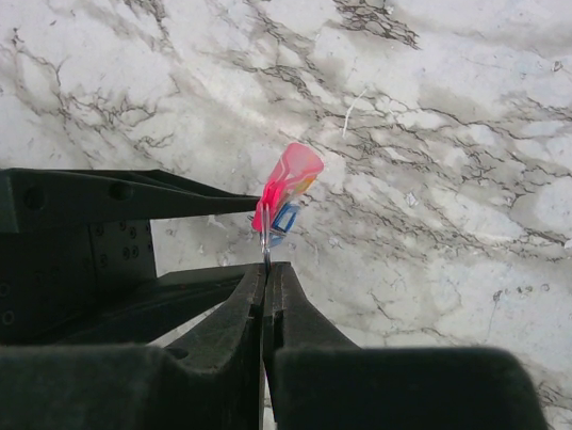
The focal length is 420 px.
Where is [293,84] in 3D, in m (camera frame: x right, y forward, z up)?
(0.006, 0.334, 0.103)

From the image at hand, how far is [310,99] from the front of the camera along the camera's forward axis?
33.3 centimetres

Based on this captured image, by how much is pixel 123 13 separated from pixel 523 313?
402 mm

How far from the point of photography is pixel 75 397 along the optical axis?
3.1cm

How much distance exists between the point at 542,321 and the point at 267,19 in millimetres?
318

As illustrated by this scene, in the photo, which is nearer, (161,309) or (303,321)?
(303,321)

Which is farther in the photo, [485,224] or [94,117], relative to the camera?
[94,117]

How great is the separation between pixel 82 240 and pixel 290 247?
0.182 metres

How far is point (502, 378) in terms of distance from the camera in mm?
32

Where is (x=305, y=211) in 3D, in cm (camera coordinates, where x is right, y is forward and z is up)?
(1.5, 33.6, 0.2)

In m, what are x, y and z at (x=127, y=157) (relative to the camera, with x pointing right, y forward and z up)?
(-0.133, 0.353, 0.048)

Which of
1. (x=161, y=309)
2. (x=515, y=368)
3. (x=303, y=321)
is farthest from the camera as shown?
(x=161, y=309)

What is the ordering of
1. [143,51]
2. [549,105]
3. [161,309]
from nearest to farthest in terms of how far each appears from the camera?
1. [161,309]
2. [549,105]
3. [143,51]

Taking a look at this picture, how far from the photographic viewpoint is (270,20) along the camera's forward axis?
335 mm

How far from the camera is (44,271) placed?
160 mm

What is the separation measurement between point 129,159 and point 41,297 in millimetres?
214

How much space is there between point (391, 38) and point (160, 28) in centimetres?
18.8

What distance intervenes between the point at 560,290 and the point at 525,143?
0.115 m

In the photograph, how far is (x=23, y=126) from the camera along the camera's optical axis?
0.364 m

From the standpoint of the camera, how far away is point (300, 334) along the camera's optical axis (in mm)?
84

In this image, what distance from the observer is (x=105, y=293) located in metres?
0.192

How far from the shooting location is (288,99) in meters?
0.335

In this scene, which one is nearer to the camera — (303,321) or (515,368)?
(515,368)
